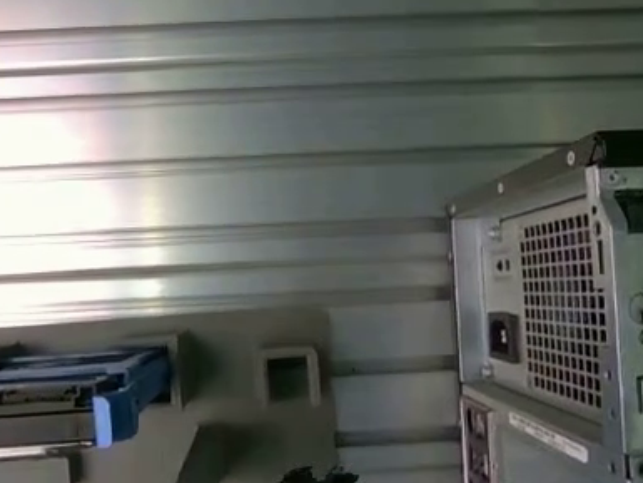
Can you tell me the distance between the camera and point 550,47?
400 mm

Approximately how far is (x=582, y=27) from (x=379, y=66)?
12.3cm

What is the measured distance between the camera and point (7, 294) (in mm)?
360

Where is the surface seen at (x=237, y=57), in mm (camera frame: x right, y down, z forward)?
(-49, -106, 382)

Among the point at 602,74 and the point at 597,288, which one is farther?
the point at 602,74

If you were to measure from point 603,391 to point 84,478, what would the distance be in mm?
267

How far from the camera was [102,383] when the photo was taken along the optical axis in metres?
0.219

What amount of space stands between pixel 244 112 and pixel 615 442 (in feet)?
0.839

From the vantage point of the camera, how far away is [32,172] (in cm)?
36.6

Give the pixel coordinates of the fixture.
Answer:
(221, 473)

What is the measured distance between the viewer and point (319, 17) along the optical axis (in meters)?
0.389

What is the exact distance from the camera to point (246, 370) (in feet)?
1.193

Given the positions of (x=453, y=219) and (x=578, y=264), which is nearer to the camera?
(x=578, y=264)

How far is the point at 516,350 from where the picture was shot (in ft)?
1.070

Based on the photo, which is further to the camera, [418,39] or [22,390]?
[418,39]

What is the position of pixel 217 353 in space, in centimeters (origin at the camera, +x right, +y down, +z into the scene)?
(-5.8, 6.2, 36.3)

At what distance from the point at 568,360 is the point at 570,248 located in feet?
0.149

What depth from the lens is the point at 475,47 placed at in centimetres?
39.6
